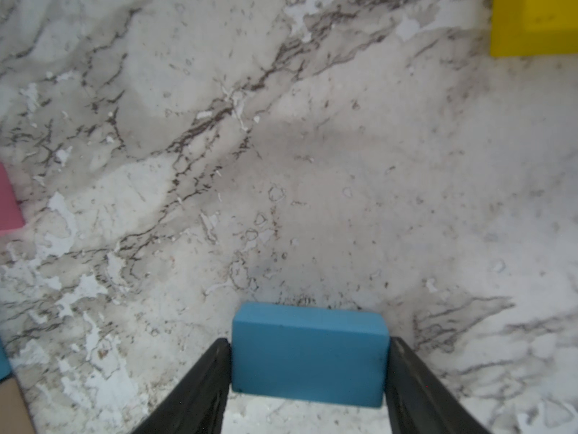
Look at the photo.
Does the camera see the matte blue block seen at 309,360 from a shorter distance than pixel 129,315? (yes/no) Yes.
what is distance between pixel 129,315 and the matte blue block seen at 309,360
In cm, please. 8.3cm.
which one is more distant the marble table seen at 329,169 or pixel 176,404 The marble table seen at 329,169.
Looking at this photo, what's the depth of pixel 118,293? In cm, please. 11.1cm.
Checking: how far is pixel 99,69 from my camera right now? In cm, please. 10.2cm.
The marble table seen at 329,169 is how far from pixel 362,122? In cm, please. 2.1cm.
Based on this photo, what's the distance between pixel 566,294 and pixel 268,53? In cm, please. 14.4cm.
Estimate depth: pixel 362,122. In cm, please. 9.1cm.
